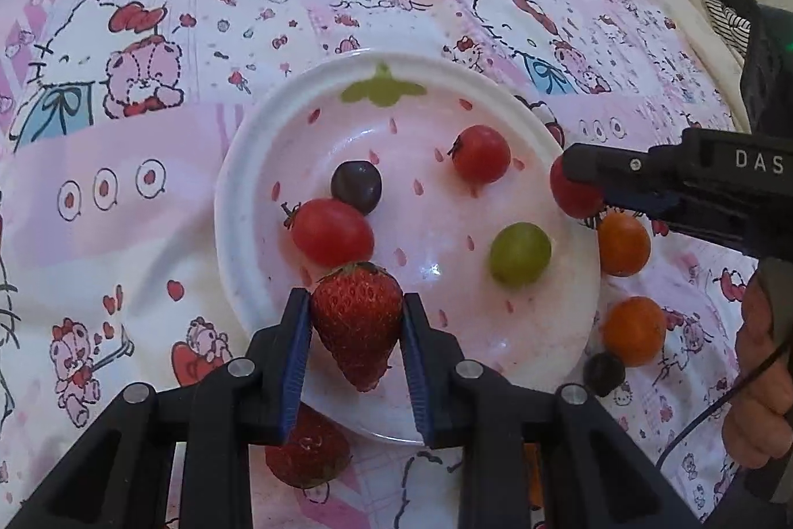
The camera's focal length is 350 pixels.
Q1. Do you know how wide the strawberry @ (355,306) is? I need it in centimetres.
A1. Around 3.1cm across.

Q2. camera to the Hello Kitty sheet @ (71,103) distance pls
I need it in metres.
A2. Somewhere near 0.130m.

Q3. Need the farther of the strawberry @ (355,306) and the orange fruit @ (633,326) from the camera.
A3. The more distant is the orange fruit.

